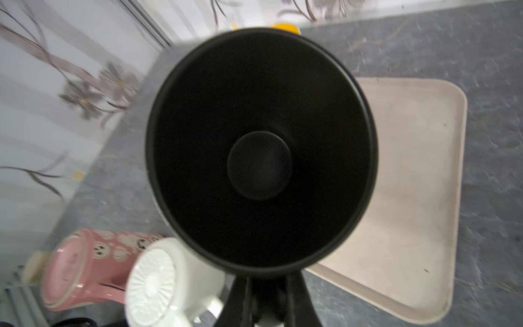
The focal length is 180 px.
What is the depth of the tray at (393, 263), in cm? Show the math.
Actual span ≈ 27.0 cm
Edge pixels: (374, 304), (434, 79)
Apparent span = √((434 − 374)² + (304 − 79)²) = 233 px
Depth = focal length × actual span ÷ apparent span = 180 × 27.0 ÷ 233 = 20.9 cm
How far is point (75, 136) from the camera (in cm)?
52.0
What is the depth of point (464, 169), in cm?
21.0
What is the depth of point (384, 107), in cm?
26.6
